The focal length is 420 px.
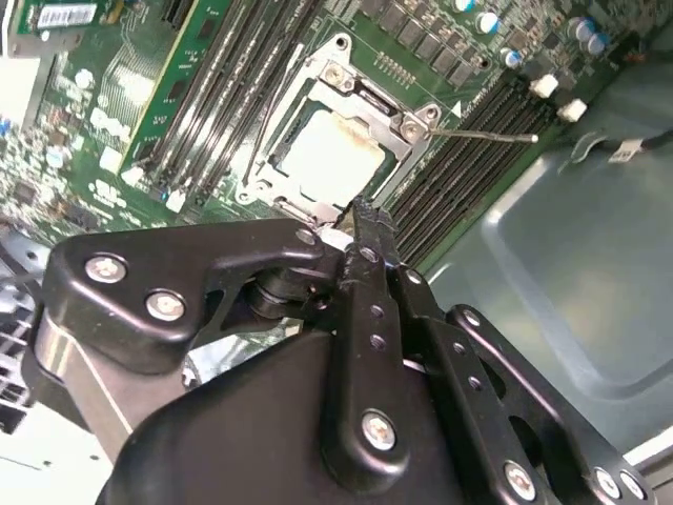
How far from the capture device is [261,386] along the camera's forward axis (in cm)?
6.8

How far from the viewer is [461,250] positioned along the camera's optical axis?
24.5cm

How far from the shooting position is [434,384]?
86 millimetres

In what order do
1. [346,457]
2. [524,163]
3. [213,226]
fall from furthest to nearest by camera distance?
[524,163], [213,226], [346,457]

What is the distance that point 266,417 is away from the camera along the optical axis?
0.208 ft

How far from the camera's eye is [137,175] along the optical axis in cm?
20.4

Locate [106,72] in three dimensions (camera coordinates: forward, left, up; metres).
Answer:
(0.197, 0.109, 0.085)

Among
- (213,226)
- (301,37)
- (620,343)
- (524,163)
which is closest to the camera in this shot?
(213,226)

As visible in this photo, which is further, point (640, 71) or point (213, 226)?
point (640, 71)

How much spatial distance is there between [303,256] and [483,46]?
15.2 centimetres

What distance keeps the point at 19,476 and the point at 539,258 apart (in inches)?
11.84

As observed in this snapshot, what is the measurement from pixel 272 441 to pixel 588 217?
0.176m

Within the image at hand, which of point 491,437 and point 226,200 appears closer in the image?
point 491,437

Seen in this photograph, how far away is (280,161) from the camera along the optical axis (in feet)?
0.715

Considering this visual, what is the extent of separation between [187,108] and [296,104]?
53 mm

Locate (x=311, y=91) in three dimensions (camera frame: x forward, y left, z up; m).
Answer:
(0.198, 0.011, 0.076)

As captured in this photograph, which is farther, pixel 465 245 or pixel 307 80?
pixel 465 245

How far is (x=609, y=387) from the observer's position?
13.6 cm

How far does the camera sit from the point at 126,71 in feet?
0.646

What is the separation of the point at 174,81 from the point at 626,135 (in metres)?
0.199

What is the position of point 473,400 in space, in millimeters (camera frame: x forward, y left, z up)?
(78, -26, -28)

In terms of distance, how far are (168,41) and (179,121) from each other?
3.6 centimetres

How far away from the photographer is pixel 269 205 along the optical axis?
23.0 centimetres
